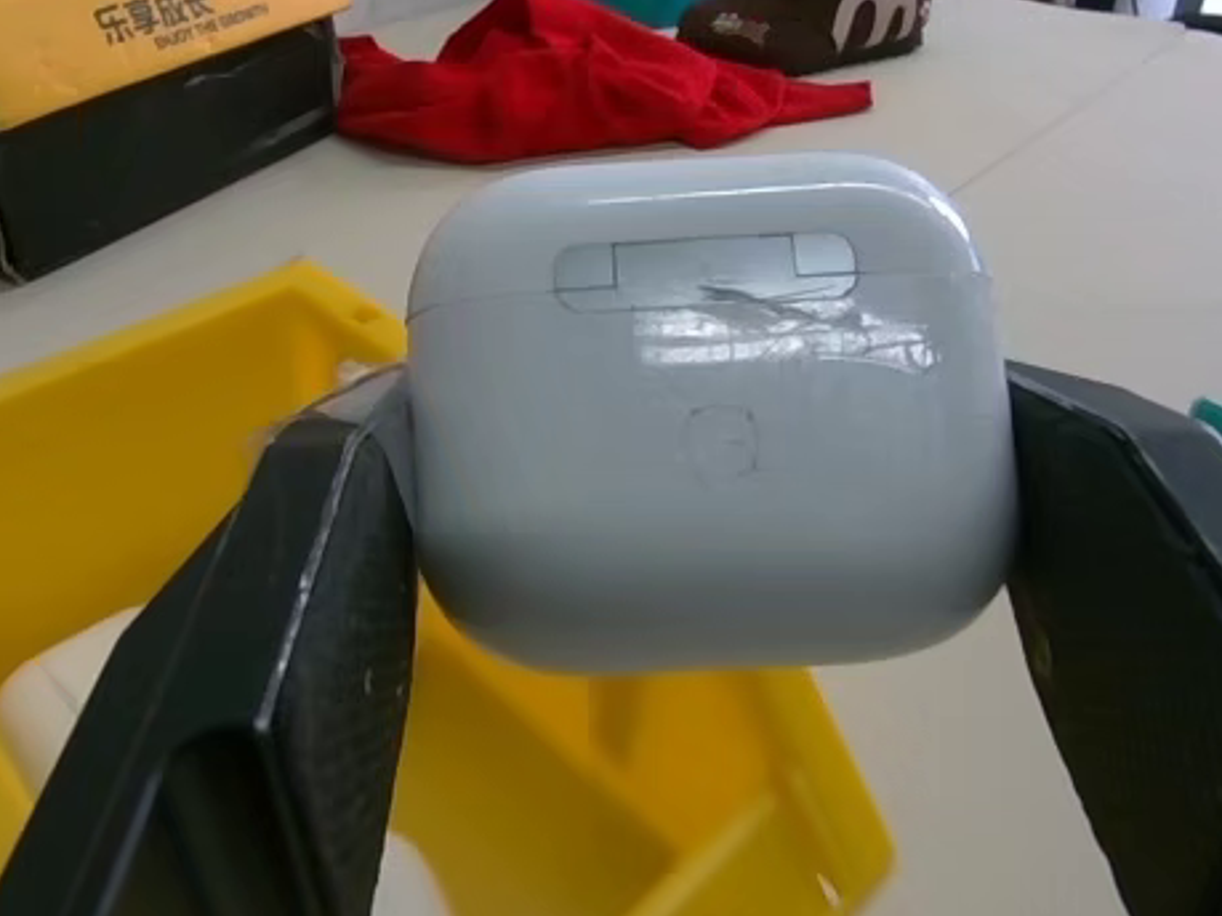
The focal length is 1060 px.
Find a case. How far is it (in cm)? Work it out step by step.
Location: (722, 371)
Endpoints: (417, 424), (1007, 401)
Size in the image = √((1007 - 417)² + (424 - 401)²) = 590 px
Actual size ≈ 5.1 cm
Distance = focal length · actual size / size in the image = 1060 · 5.1 / 590 = 9.2 cm
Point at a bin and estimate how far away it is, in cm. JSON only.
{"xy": [632, 813], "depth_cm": 20.5}
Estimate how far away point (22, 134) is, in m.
0.410
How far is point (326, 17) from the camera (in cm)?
54.7
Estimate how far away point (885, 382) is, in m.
0.087
